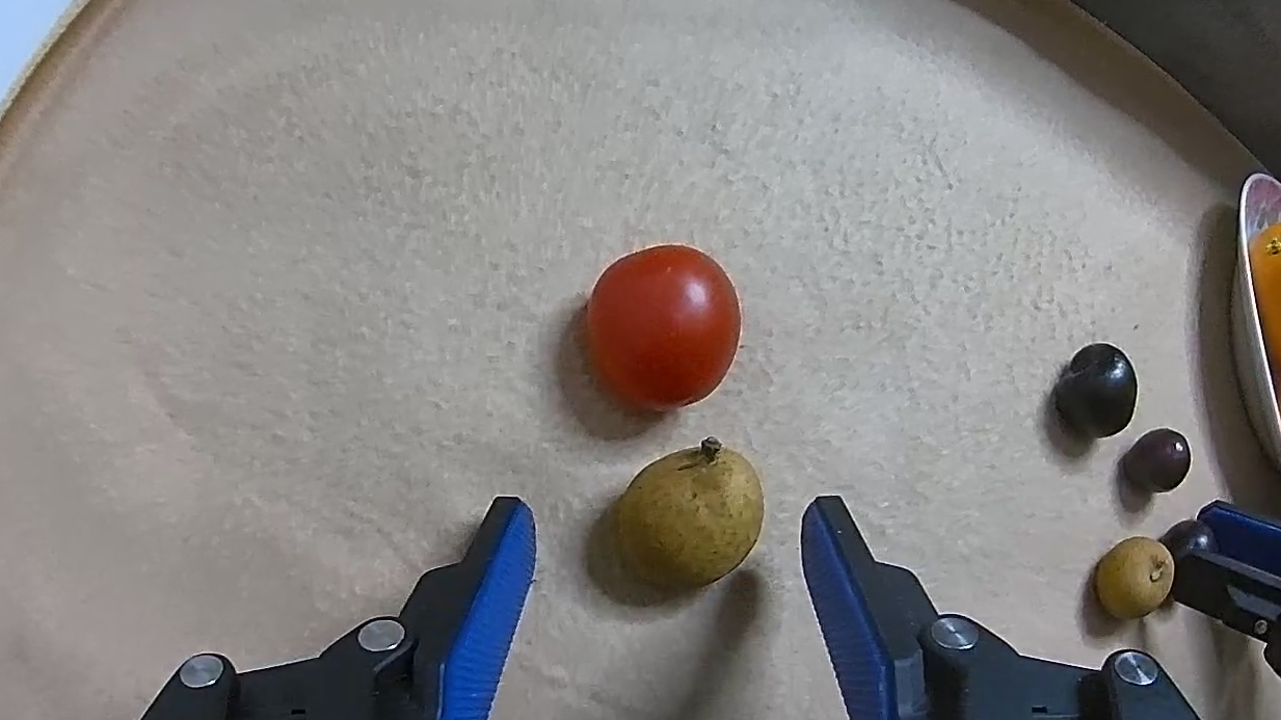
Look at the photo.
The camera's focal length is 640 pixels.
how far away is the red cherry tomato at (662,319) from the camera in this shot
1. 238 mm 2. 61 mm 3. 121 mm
3
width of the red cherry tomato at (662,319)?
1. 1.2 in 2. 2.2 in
1
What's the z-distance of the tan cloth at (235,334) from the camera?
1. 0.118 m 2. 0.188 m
1
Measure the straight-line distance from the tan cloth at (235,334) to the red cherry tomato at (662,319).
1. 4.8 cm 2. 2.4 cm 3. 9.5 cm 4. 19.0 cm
3
